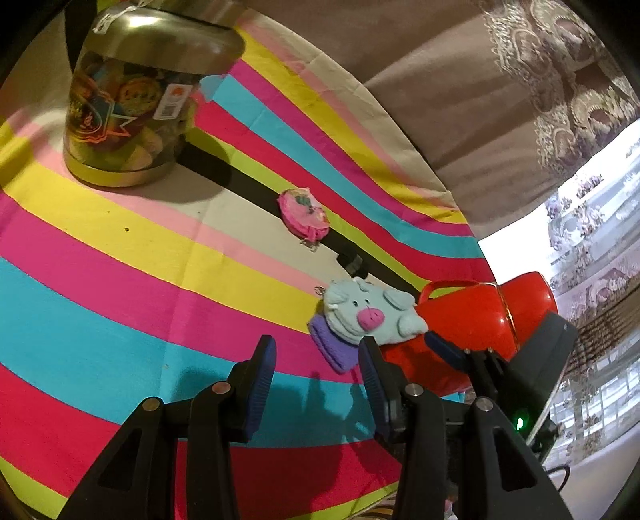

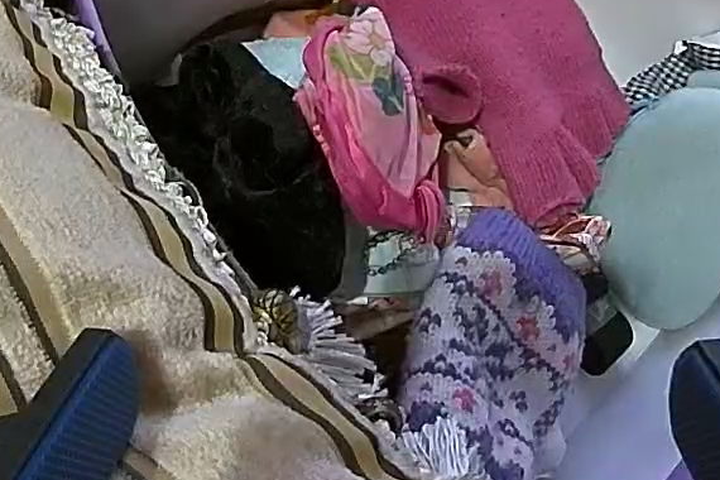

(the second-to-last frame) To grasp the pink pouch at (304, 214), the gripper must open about 8 centimetres.
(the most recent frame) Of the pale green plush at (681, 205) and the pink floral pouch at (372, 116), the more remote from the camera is the pale green plush.
